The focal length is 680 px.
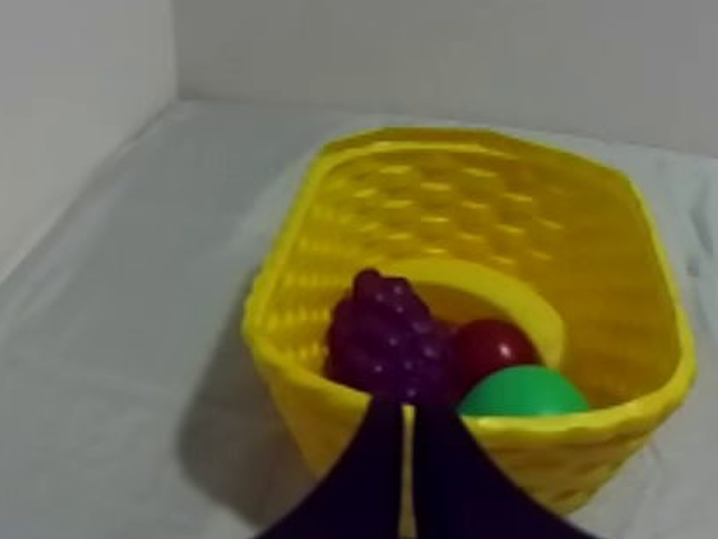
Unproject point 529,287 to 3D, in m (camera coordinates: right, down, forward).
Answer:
(0.110, 0.012, 0.426)

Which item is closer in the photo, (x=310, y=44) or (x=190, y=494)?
(x=190, y=494)

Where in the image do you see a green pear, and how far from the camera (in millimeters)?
(522,393), 296 millimeters

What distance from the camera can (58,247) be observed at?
0.523 meters

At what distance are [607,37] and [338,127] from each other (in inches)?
11.59

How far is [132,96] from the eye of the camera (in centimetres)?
66.0

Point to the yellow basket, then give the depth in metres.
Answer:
[329,235], 0.404 metres

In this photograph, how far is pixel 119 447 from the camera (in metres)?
0.358

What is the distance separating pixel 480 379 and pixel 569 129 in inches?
17.14

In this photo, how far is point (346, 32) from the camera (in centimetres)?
68.2

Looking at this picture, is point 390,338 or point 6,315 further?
point 6,315

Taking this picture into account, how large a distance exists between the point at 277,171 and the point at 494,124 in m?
0.249

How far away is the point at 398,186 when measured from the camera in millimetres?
428

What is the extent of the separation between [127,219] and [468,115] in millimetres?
371

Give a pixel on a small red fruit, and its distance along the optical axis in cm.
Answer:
[492,348], 34.7 cm

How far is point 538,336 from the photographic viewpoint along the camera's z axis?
381mm

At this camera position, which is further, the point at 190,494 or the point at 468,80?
the point at 468,80

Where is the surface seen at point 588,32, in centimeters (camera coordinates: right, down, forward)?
(23.3, -24.3, 62.8)

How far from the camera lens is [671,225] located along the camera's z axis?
1.779 feet

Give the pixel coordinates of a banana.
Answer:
(496, 292)

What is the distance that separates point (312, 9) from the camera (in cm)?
67.6
